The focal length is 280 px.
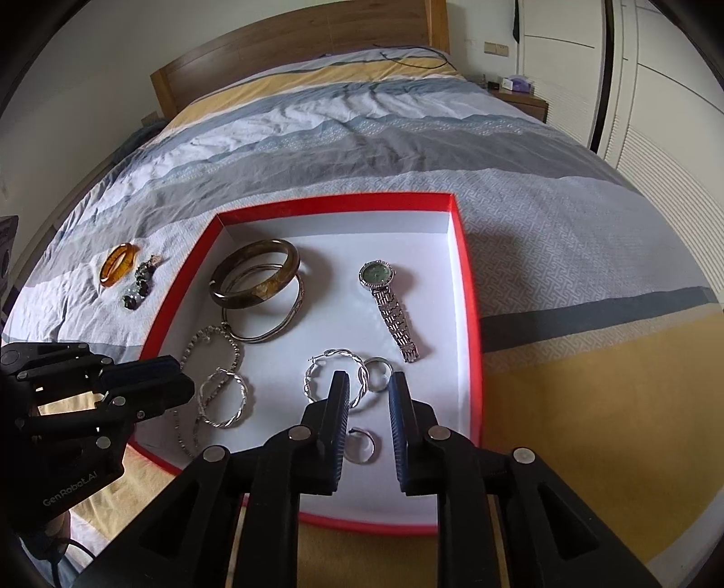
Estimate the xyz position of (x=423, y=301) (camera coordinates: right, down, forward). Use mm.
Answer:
(35, -5, 179)

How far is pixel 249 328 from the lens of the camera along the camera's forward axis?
18.4 centimetres

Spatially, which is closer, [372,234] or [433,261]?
[433,261]

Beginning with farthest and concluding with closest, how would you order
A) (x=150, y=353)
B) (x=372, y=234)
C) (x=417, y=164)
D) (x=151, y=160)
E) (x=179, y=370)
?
(x=151, y=160) > (x=417, y=164) > (x=372, y=234) > (x=150, y=353) > (x=179, y=370)

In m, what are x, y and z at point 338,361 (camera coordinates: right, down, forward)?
(-0.018, 0.032, 0.164)

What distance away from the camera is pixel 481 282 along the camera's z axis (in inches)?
7.02

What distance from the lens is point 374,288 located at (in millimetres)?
182

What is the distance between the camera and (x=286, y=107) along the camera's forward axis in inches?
24.83

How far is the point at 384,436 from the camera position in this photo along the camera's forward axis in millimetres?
135

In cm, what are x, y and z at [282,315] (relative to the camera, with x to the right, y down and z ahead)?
(-5.9, 0.5, 18.6)

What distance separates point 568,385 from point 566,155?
36.0cm

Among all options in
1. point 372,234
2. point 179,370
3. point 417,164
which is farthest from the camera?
point 417,164

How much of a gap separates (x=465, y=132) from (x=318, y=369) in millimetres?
395

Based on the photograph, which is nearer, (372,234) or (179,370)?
(179,370)

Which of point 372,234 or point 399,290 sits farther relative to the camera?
point 372,234

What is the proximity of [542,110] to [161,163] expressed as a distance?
1761mm

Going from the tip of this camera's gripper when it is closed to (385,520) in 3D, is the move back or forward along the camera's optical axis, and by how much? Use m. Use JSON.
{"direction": "back", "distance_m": 0.020}

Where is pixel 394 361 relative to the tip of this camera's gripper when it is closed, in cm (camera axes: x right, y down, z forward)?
(1.4, -0.6, 2.9)

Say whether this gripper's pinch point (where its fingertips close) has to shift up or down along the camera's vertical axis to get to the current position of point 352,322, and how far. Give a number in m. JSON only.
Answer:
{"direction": "up", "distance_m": 0.027}

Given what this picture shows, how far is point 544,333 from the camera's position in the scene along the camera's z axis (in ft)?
0.486

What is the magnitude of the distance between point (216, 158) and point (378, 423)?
54.9 centimetres

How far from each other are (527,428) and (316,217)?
0.678 feet

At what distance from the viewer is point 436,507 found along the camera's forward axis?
11.0cm

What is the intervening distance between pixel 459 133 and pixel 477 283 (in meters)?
0.301

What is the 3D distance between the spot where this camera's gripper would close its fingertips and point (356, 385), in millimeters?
27

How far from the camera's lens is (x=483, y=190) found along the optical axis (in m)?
0.235

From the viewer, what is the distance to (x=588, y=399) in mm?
118
